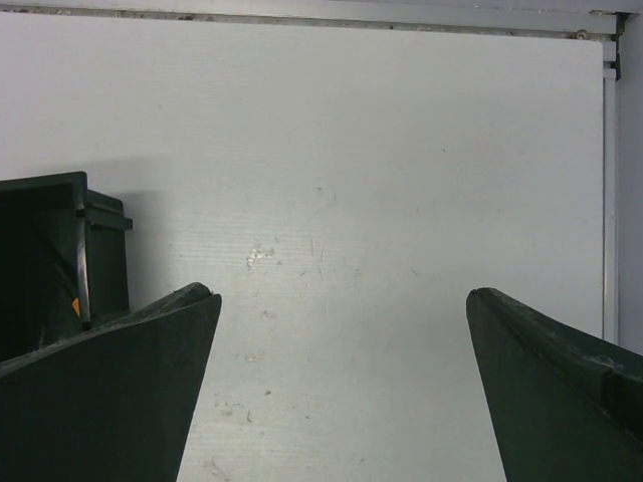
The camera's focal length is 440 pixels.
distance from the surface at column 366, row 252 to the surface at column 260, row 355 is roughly 13.9 centimeters
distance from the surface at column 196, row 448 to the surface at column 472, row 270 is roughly 30.7 centimeters
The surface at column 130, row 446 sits 9.5 centimeters from the camera.
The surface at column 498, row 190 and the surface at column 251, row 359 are 28.6 centimeters apart.
